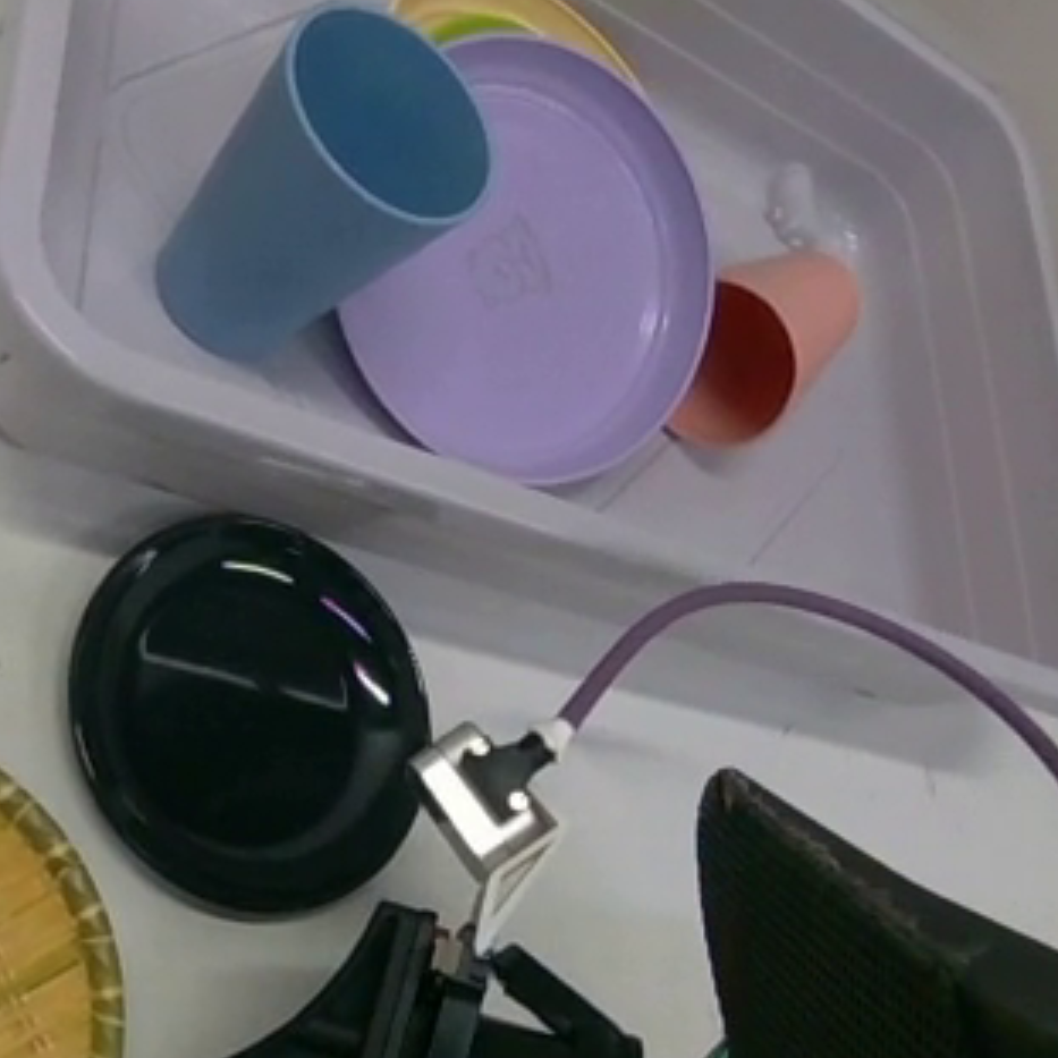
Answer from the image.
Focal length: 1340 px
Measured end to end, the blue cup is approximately 5.6 in.
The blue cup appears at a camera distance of 17.3 in.
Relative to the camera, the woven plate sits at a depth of 16.4 in.
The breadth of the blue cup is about 3.0 in.
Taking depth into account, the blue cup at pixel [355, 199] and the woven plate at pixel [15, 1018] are 11.2 in apart.
